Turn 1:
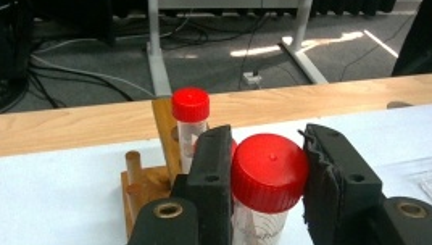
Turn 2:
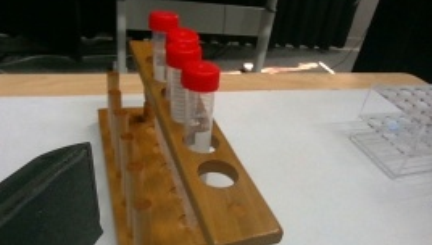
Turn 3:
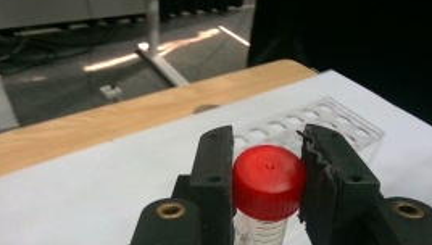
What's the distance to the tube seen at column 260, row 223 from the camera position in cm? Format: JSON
{"answer_cm": 9}
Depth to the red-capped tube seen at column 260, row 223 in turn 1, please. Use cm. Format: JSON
{"answer_cm": 9}
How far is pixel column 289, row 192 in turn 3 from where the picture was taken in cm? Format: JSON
{"answer_cm": 9}
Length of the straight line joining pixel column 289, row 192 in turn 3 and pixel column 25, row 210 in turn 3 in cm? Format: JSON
{"answer_cm": 30}
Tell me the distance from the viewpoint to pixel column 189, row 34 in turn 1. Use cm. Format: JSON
{"answer_cm": 198}
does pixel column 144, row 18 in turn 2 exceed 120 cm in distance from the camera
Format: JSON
{"answer": true}
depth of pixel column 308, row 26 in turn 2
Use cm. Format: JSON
{"answer_cm": 251}
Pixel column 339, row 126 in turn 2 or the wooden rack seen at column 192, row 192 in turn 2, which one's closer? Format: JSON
{"answer": "wooden rack seen at column 192, row 192 in turn 2"}
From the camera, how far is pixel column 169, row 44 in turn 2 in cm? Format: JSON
{"answer_cm": 21}
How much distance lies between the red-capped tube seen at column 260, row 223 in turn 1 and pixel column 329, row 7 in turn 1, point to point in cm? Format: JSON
{"answer_cm": 248}
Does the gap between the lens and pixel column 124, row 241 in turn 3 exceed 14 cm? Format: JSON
{"answer": true}
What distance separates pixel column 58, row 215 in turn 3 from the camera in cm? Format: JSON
{"answer_cm": 31}
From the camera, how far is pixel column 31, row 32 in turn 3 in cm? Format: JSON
{"answer_cm": 199}
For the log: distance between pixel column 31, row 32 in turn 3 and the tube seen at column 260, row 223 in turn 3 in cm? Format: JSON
{"answer_cm": 221}
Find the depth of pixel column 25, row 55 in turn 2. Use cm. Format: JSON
{"answer_cm": 184}
